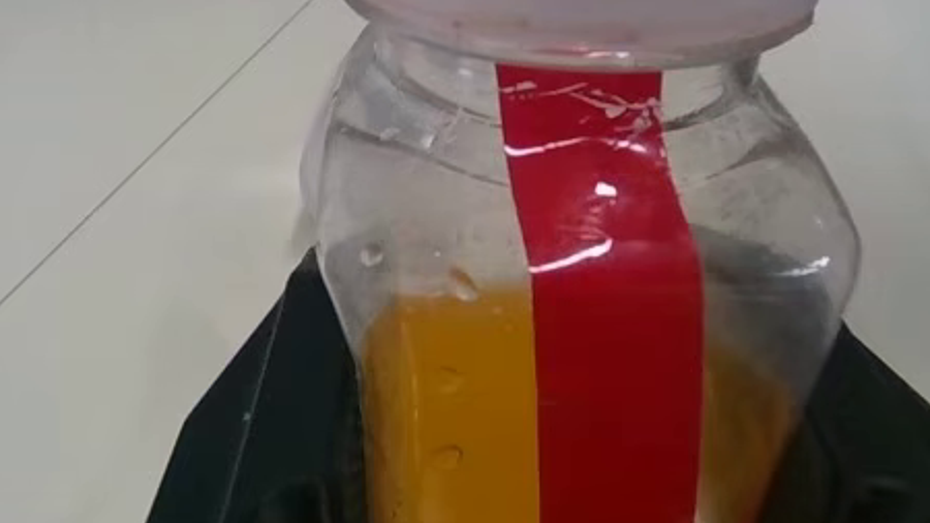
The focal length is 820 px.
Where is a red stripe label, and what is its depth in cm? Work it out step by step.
Pixel: (610, 247)
Edge pixels: (538, 371), (701, 359)
Span in the image = √((701 − 538)² + (371 − 359)²) = 163 px
Physical span ≈ 1.2 cm
Distance = focal length × physical span / span in the image = 820 × 1.2 / 163 = 6.0 cm
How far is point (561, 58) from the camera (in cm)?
6.1
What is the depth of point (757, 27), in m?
0.062
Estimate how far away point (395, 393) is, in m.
0.061
